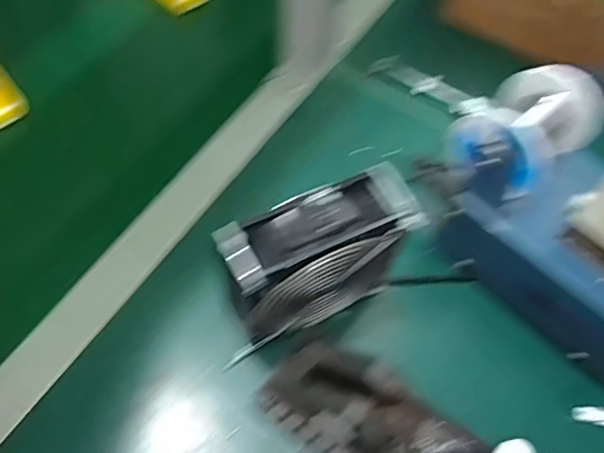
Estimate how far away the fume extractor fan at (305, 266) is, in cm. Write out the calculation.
Opposite edges: (230, 292), (425, 212)
Real size ≈ 14.6 cm
Apparent size = √((425 − 230)² + (292 − 212)²) = 211 px
Focal length ≈ 520 px
Distance from the camera = focal length × real size / apparent size = 520 × 14.6 / 211 = 36.0 cm
